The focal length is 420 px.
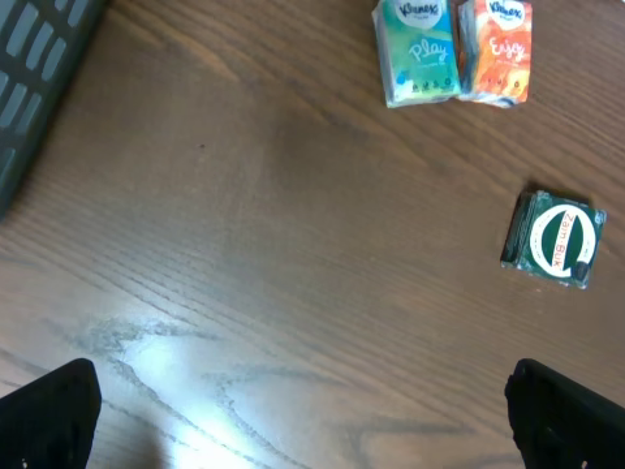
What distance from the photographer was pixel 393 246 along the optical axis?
33.6 cm

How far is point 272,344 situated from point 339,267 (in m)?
0.078

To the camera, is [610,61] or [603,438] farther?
[610,61]

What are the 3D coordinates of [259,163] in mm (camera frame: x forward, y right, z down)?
(319, -40, -54)

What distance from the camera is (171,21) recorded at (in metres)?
0.307

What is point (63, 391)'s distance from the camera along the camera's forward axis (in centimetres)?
8.0

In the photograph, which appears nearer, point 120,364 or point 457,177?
point 120,364

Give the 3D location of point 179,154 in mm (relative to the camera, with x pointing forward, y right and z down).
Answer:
(311, -99, -59)

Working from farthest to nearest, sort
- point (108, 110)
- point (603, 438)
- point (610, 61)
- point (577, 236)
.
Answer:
point (610, 61) → point (577, 236) → point (108, 110) → point (603, 438)

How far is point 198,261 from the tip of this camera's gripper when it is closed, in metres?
0.235

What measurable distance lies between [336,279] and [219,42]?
0.200 metres

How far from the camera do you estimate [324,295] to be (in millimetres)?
330

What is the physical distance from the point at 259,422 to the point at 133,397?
9.7cm

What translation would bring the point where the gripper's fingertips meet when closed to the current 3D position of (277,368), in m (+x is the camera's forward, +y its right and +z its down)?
(0.231, -0.023, 0.069)

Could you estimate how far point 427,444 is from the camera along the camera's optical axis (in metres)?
0.345

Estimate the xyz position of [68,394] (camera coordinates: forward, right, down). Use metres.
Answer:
(0.082, -0.049, 0.032)

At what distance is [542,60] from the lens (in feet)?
1.147

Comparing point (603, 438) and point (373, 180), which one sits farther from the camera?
point (373, 180)

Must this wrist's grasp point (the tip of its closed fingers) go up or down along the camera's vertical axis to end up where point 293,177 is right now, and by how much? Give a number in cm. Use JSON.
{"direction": "up", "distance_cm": 7.7}

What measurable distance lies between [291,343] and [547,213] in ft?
0.725

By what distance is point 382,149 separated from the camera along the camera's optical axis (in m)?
0.333

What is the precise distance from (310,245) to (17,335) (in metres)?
0.224

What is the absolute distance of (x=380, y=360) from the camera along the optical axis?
13.28 inches

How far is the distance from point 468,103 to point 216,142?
20.1 cm

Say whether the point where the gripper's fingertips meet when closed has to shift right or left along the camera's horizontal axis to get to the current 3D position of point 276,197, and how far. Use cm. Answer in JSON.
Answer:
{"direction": "left", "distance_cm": 2.4}

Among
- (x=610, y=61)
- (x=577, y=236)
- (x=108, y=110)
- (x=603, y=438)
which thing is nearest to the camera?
(x=603, y=438)

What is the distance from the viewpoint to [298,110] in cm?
32.2
